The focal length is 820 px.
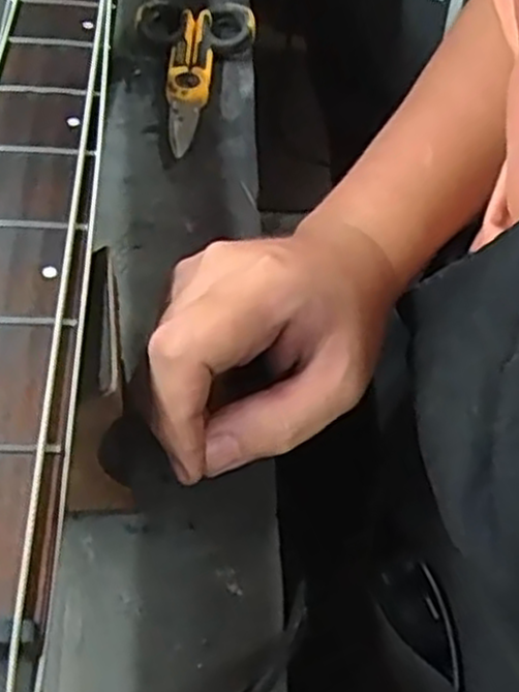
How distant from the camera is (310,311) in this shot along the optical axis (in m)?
0.307

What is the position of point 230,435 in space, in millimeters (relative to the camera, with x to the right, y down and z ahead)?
(-11, 33, 302)

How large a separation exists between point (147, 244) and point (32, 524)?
0.217m

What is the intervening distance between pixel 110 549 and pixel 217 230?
0.175 metres

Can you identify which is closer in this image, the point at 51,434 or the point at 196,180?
the point at 51,434

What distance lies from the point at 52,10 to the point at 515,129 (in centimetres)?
21.7

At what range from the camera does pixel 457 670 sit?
39.5 cm

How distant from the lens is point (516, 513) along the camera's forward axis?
27.0cm

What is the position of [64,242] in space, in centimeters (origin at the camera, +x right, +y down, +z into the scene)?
(-6.7, -3.6, 27.6)

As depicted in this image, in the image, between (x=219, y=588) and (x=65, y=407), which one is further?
(x=219, y=588)

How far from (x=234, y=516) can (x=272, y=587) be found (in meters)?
0.031

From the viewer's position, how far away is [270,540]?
33.3cm

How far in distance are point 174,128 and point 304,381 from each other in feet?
0.653

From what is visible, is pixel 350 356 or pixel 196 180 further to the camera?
pixel 196 180

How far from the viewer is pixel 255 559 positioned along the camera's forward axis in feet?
1.075

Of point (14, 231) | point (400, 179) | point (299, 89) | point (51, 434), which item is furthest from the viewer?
point (299, 89)

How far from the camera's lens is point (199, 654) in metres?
0.305

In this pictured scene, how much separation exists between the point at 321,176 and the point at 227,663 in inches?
38.25

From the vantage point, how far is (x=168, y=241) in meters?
0.412

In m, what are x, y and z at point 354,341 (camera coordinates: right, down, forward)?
(0.037, -0.002, 0.323)

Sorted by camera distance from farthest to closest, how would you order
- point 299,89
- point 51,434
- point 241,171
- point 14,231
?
point 299,89
point 241,171
point 14,231
point 51,434

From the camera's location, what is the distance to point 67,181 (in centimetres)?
29.7

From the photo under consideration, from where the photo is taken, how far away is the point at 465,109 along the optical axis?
1.369 feet
